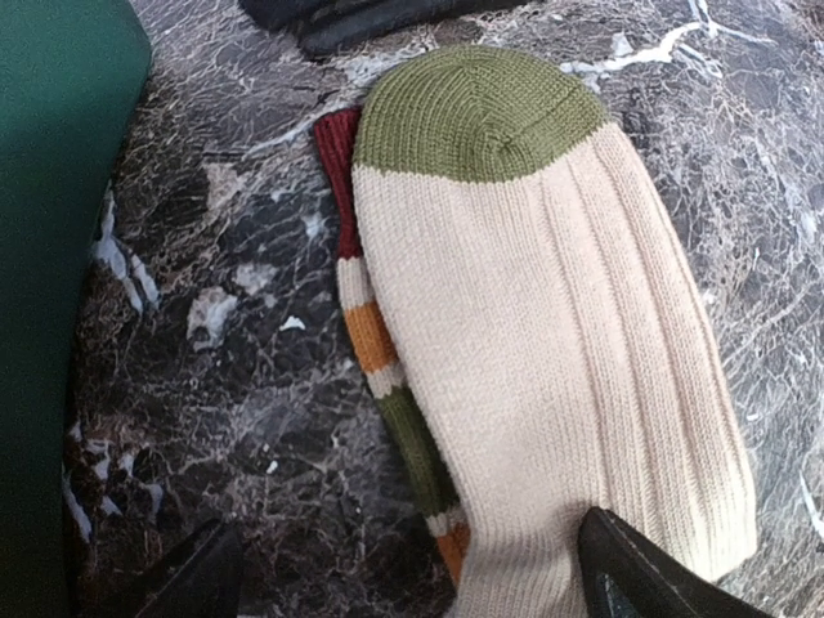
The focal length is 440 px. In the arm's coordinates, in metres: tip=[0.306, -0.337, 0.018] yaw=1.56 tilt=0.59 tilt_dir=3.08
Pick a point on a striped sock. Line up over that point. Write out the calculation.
Striped sock: pixel (433, 488)
Spot straight below the gripper: (410, 537)
Gap right in the picture ≈ 0.005 m
Gap up in the picture ≈ 0.013 m
Picture right, in the arm's axes = (cos(yaw), sin(yaw)) = (cos(1.56), sin(1.56)) = (0.011, 1.000)
Picture up, in the arm's axes = (-sin(yaw), cos(yaw)) = (-1.000, 0.011)
Move = gap right × picture right + gap up × picture up = 0.005 × (0.011, 1.000) + 0.013 × (-1.000, 0.011) = (-0.013, 0.005) m
New position = tip + move = (0.306, -0.337) + (-0.013, 0.005) = (0.293, -0.332) m
Distance to move = √((-0.013)² + 0.005²) = 0.014 m
Lined up before moving (within 0.02 m)? 0.014 < 0.02, so yes
